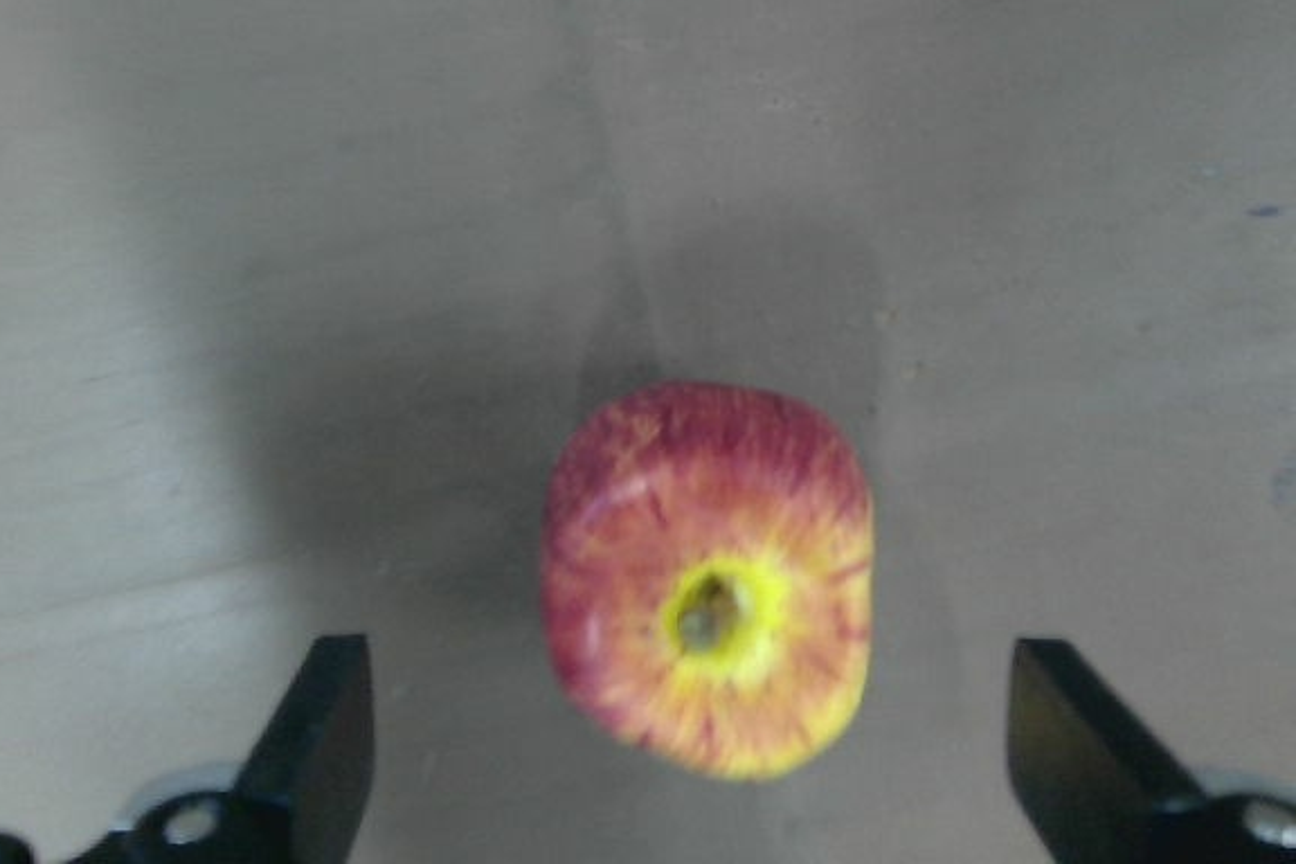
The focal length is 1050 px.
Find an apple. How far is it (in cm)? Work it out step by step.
Pixel: (707, 547)
Opposite edges: (700, 772), (711, 382)
Apparent size = √((711 - 700)² + (772 - 382)²) = 390 px
Real size ≈ 6.4 cm
Distance = focal length · real size / apparent size = 1050 · 6.4 / 390 = 17.2 cm
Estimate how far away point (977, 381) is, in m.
0.223
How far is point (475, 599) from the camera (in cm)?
23.2
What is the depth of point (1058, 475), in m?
0.228
